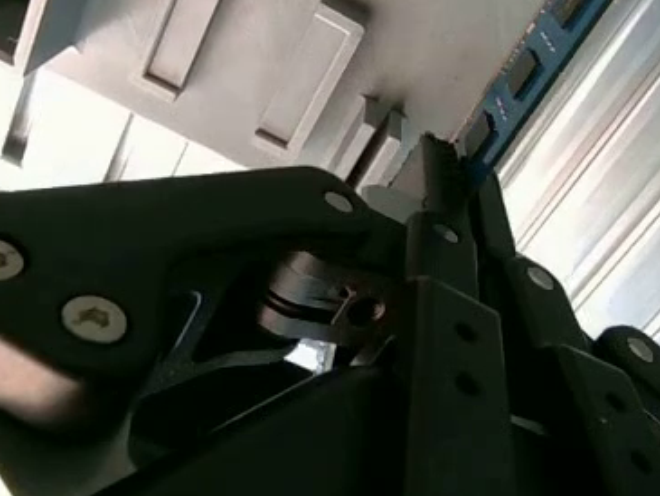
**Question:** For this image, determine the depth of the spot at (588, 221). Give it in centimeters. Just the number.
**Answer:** 28.8

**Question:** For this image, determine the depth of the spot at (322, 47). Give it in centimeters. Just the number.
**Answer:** 24.5

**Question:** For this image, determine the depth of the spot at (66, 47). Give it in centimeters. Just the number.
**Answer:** 25.8

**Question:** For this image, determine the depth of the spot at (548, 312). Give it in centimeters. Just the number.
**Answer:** 11.7

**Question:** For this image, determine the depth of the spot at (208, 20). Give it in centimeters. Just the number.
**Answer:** 24.6

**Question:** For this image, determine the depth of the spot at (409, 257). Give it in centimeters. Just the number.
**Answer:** 11.4

